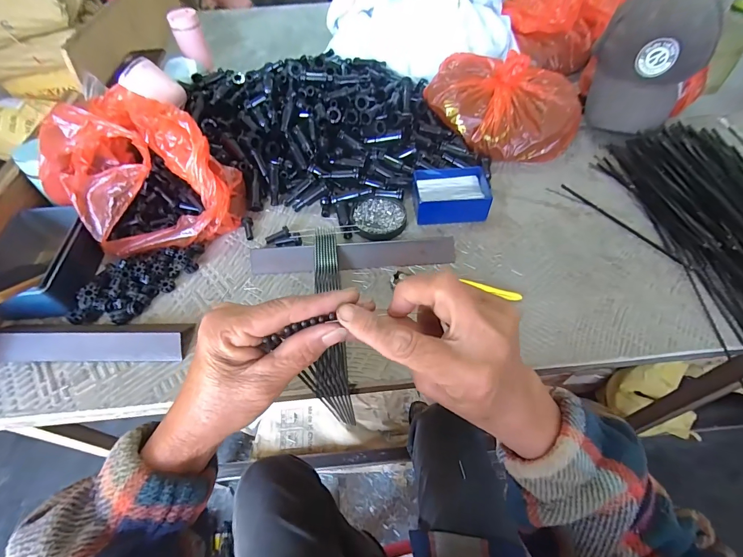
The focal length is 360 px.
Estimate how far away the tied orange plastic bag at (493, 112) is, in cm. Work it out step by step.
Edge pixels: (427, 103), (581, 103)
Real size ≈ 27.1 cm
Size in the image = 581 − 427 = 154 px
Depth = focal length × real size / size in the image = 360 × 27.1 / 154 = 63.4 cm
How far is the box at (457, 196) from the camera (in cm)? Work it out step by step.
Edge pixels: (413, 196), (492, 196)
Real size ≈ 12.3 cm
Size in the image = 492 − 413 = 79 px
Depth = focal length × real size / size in the image = 360 × 12.3 / 79 = 56.1 cm
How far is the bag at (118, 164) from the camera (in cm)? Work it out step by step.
Edge pixels: (38, 173), (241, 174)
Real size ≈ 29.0 cm
Size in the image = √((241 − 38)² + (174 − 173)²) = 203 px
Depth = focal length × real size / size in the image = 360 × 29.0 / 203 = 51.4 cm
